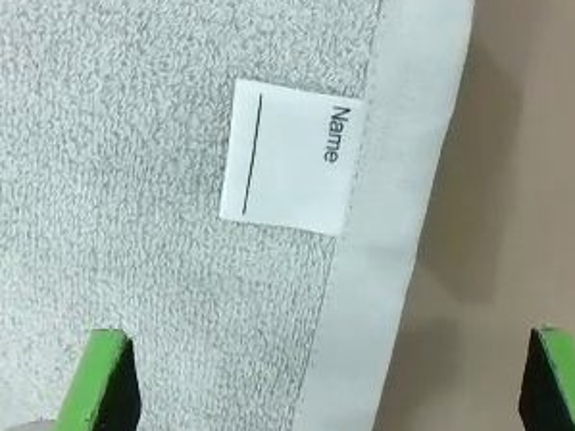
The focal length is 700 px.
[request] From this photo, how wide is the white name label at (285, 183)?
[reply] 27 millimeters
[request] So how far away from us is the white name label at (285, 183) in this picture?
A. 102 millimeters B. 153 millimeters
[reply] B
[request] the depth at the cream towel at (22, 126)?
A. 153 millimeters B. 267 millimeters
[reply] A
